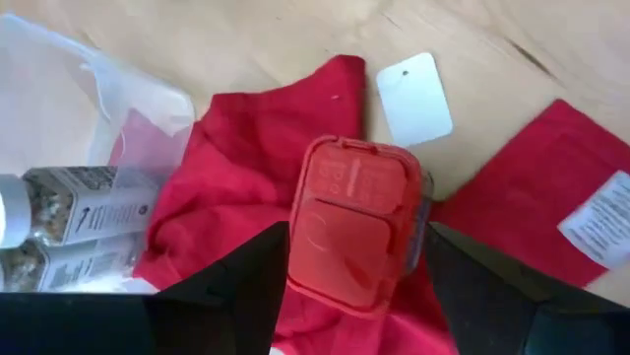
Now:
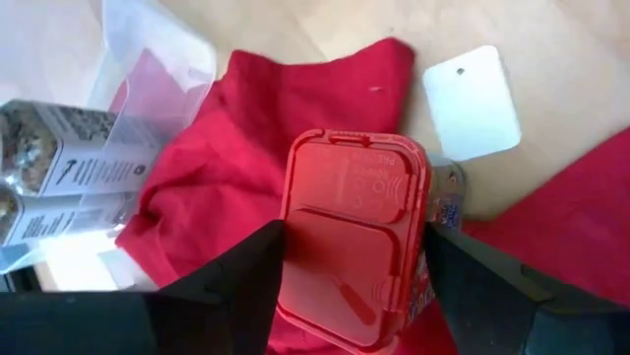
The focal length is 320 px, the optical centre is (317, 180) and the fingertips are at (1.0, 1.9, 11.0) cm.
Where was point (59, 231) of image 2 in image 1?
[81, 278]
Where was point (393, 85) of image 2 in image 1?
[350, 92]
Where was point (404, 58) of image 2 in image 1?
[355, 68]
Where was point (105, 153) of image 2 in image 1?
[112, 199]
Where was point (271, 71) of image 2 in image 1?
[245, 102]
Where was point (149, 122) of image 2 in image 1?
[145, 168]
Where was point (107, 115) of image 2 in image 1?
[108, 168]
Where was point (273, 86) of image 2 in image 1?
[249, 114]
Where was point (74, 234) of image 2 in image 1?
[94, 279]
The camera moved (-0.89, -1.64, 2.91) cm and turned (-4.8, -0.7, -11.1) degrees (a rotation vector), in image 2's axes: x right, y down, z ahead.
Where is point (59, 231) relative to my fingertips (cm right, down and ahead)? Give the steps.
Same point in image 1: (81, 278)
Lens distortion: small
Without the rotation = (81, 278) rotated by (4.8, 0.7, 11.1) degrees = (79, 203)
Parallax in y = 203 - 231 = -28 px
Pixels from centre = 203 - 180 = 23 px
Depth = (focal length × move down - pixels from centre × move ahead) / parallax = (320 × (-1.64) - 23 × 2.91) / (-28) = (-524.8 - 66.93) / (-28) = -591.73 / (-28) = 21.1 cm
Right of the camera ≈ -17.3 cm
Down from the camera ≈ 3.4 cm
From the fingertips = (right, down, depth) - fingertips = (-17.3, 3.4, 21.1) - (1.0, 1.9, 11.0) = (-18.3, 1.5, 10.1) cm
Would closing now pinch that exact spot? no
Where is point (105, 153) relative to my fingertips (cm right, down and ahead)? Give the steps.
Same point in image 1: (112, 199)
Lens distortion: small
Without the rotation = (112, 199) rotated by (4.8, 0.7, 11.1) degrees = (119, 133)
Parallax in y = 133 - 153 = -20 px
Pixels from centre = 133 - 180 = -47 px
Depth = (focal length × move down - pixels from centre × move ahead) / parallax = (320 × (-1.64) - (-47) × 2.91) / (-20) = (-524.8 - (-136.77)) / (-20) = -388.03 / (-20) = 19.4 cm
Right of the camera ≈ -13.0 cm
Down from the camera ≈ -1.7 cm
From the fingertips = (right, down, depth) - fingertips = (-13.0, -1.7, 19.4) - (1.0, 1.9, 11.0) = (-14.0, -3.6, 8.4) cm
Would closing now pinch that exact spot? no
